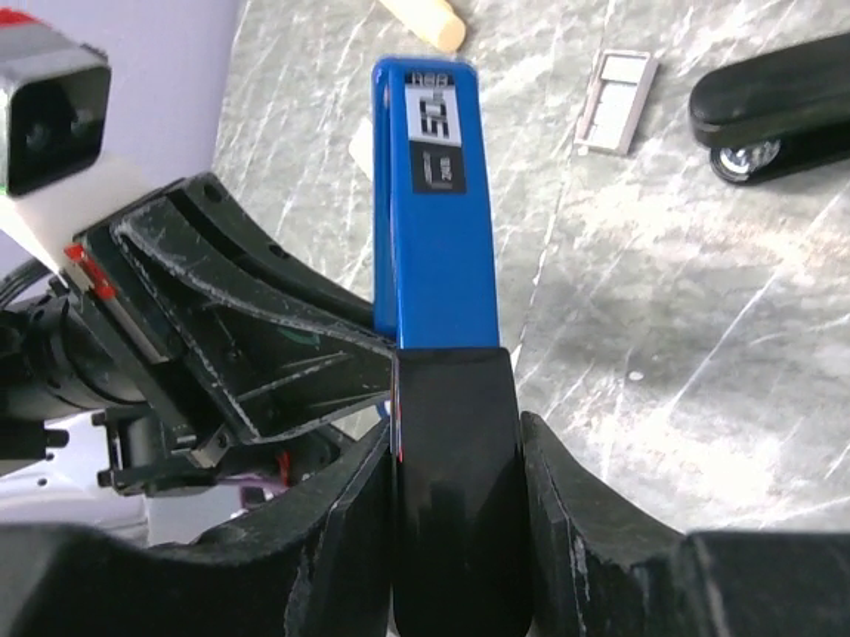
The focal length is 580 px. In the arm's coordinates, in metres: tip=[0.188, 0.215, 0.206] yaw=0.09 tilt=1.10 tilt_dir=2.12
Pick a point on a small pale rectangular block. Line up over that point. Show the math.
Small pale rectangular block: pixel (621, 101)
Where the gripper would land: (731, 402)
Gap right in the picture ≈ -0.058 m
Gap up in the picture ≈ 0.175 m
Picture right, in the arm's axes = (cos(yaw), sin(yaw)) = (cos(0.09), sin(0.09)) = (0.996, 0.090)
Picture up, in the arm's axes = (-sin(yaw), cos(yaw)) = (-0.090, 0.996)
Move = gap right × picture right + gap up × picture up = -0.058 × (0.996, 0.090) + 0.175 × (-0.090, 0.996) = (-0.074, 0.169) m
Target = tip + move = (0.188, 0.215) + (-0.074, 0.169) = (0.114, 0.384) m
Length of the move = √((-0.074)² + 0.169²) = 0.184 m
Lined up before moving (within 0.02 m)? 0.184 ≥ 0.02, so no
